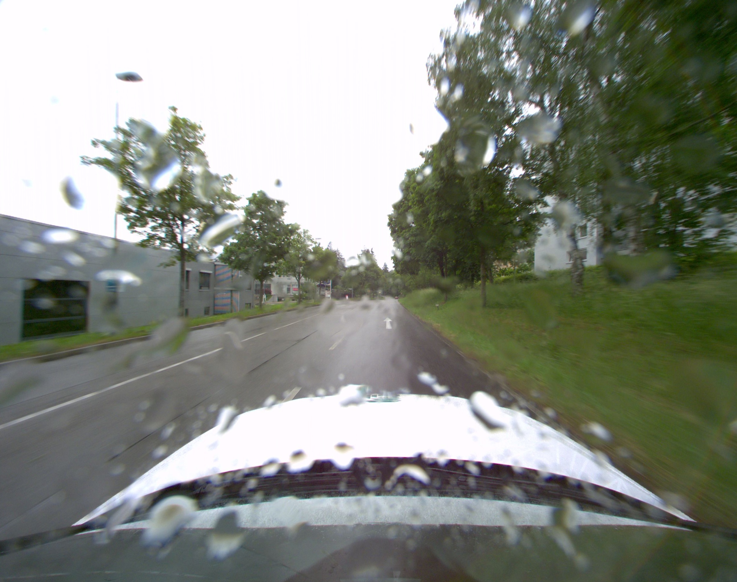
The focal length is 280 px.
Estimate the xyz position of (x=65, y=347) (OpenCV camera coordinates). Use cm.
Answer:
(-782, 146, 701)

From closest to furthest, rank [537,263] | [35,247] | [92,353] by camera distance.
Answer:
[92,353] → [35,247] → [537,263]

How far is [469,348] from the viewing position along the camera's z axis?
7.00m

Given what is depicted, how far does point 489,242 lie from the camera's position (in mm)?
13916

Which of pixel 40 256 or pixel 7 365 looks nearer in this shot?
pixel 7 365

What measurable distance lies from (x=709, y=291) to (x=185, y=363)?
1031 centimetres

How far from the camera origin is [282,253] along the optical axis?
2122cm

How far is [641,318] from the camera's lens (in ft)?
19.4

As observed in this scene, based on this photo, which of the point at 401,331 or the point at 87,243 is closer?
the point at 401,331

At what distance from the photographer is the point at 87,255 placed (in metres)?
15.6

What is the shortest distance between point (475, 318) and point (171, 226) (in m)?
14.9

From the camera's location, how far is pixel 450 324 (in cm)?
1174

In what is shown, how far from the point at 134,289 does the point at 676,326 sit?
2589 centimetres

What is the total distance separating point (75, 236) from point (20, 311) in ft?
14.5

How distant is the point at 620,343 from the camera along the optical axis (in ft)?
19.3

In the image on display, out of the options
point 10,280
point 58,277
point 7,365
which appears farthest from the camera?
point 58,277

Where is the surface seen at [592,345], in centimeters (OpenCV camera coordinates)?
(461, 117, 582)

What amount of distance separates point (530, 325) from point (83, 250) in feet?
73.9

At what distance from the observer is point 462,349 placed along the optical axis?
23.6 feet

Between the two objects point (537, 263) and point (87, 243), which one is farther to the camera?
point (537, 263)

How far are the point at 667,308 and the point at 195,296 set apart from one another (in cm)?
3250

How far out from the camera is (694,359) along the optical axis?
454cm

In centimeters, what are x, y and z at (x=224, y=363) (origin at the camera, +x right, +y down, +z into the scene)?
(-315, 155, 581)
